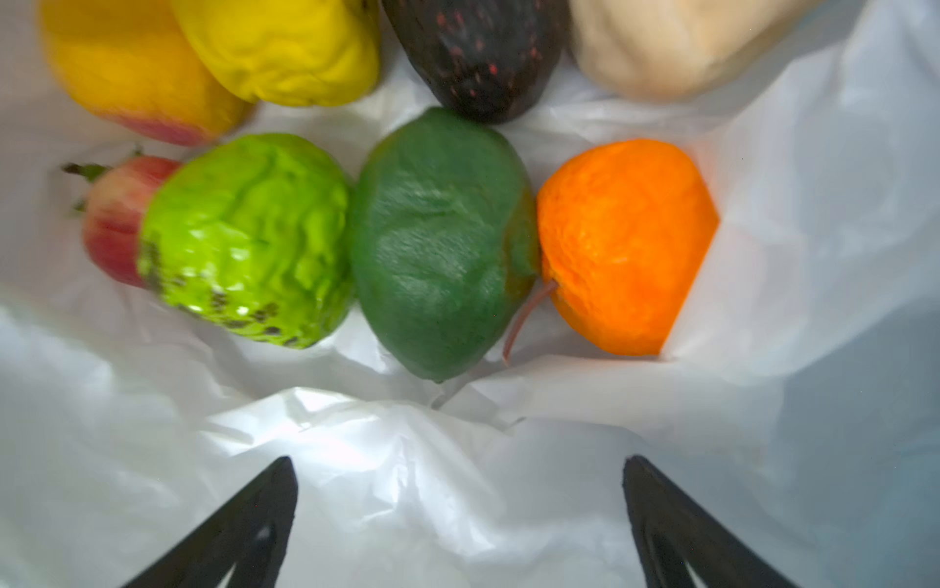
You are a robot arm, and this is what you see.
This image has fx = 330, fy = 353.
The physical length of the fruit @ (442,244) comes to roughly 83 mm.
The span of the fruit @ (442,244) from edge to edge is 58 mm.
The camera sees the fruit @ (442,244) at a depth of 93 mm.
